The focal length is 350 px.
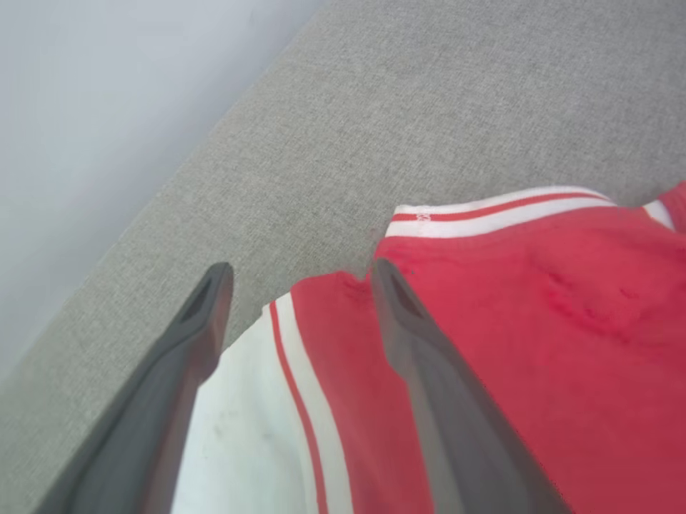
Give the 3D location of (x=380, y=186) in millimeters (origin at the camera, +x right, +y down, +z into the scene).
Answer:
(21, -40, 200)

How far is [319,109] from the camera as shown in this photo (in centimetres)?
23.0

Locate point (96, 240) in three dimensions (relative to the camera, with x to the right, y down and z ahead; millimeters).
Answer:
(-269, -18, 361)

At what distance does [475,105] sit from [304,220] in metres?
0.124

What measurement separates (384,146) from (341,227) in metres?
0.058

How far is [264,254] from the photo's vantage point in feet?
0.642

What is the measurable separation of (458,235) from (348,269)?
0.192ft

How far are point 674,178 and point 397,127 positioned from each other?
0.147 m

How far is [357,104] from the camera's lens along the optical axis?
226 mm

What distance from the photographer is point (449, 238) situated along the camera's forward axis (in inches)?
7.15

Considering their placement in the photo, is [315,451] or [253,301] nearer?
[315,451]

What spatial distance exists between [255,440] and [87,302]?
140 millimetres

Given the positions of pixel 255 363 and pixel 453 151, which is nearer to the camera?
pixel 255 363

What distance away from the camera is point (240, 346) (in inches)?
6.80

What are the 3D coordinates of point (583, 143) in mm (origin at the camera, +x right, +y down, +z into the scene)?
(132, -62, 195)

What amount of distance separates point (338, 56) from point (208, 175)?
0.419ft

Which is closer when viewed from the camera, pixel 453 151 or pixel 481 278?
pixel 481 278

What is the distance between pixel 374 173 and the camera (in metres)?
0.204

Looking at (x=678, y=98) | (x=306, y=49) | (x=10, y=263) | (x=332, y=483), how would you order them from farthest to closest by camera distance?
(x=10, y=263) → (x=306, y=49) → (x=678, y=98) → (x=332, y=483)

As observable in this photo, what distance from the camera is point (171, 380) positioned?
0.068m

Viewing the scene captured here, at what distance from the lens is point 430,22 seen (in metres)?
0.244

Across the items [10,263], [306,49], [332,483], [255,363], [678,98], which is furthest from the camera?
[10,263]

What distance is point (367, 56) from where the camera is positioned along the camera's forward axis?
9.55 inches
